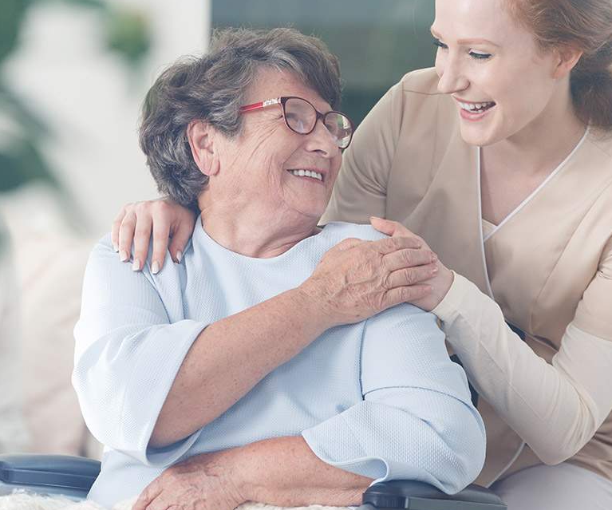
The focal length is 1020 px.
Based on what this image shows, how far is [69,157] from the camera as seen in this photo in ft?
14.5

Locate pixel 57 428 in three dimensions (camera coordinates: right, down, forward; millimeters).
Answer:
(-716, 499, 2940)

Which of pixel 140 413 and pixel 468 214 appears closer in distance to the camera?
pixel 140 413

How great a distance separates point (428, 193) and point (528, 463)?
0.56 meters

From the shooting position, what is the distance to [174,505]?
4.98 feet

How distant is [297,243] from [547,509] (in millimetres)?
678

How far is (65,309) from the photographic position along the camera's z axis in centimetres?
290

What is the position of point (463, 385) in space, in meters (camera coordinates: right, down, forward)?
(0.25, 0.20, 1.60)

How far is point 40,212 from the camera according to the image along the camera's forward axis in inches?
176

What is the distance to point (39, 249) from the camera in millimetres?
3098

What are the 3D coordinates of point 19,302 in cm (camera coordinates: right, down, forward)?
(-80, 13, 283)

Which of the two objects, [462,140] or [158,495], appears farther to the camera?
[462,140]

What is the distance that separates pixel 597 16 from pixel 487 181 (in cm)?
37

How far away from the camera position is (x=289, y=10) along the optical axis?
166 inches

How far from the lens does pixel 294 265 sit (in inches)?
67.6

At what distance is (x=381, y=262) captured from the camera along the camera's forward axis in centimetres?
160

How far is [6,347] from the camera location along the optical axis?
275 cm

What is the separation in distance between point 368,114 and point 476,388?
627 mm

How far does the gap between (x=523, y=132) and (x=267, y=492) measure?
845mm

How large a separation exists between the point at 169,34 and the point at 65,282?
1.96 metres

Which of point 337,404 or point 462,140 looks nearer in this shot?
point 337,404
